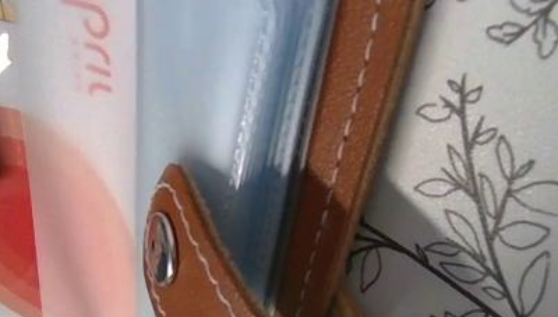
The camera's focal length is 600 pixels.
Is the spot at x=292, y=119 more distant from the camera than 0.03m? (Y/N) Y
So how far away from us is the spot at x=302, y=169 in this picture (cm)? approx. 7.0cm
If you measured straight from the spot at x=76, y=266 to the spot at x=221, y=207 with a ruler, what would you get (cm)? approx. 4.9cm
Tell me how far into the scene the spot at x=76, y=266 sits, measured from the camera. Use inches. approx. 4.4in
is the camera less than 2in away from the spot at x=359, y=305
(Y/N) N
